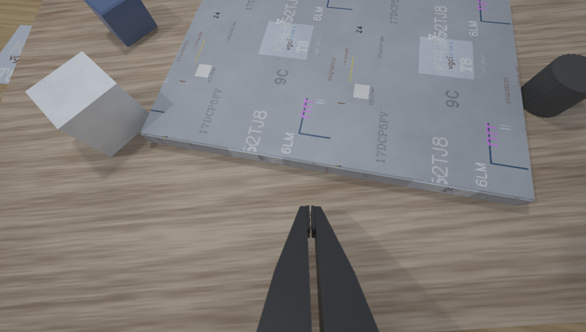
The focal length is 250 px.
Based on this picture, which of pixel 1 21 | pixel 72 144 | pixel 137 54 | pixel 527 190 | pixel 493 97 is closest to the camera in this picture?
pixel 527 190

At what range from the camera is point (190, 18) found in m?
0.229

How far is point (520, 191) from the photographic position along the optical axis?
145 millimetres

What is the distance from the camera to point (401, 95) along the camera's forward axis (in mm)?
172

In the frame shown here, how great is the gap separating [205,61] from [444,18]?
188 mm

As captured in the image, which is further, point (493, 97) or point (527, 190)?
point (493, 97)

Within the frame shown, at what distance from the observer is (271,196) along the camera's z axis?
16.5 cm

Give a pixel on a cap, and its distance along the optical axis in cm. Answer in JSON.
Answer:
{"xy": [555, 86], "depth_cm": 15.4}

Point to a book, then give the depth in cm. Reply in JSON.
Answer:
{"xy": [355, 92], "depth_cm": 17.5}

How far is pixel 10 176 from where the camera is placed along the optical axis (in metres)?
0.182

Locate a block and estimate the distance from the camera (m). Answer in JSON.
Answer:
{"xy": [89, 105], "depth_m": 0.149}

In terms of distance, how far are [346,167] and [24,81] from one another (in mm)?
278

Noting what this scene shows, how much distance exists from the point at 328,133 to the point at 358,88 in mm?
42

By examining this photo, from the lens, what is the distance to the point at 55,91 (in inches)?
6.06

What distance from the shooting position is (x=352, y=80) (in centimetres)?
17.8

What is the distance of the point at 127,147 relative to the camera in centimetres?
18.5

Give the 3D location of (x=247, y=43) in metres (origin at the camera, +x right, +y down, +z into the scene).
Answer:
(-0.035, -0.096, 0.196)

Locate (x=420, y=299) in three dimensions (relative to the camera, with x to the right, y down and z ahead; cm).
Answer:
(7.1, 7.4, 13.9)

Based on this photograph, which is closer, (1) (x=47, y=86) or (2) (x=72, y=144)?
(1) (x=47, y=86)

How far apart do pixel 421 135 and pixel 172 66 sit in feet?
0.614
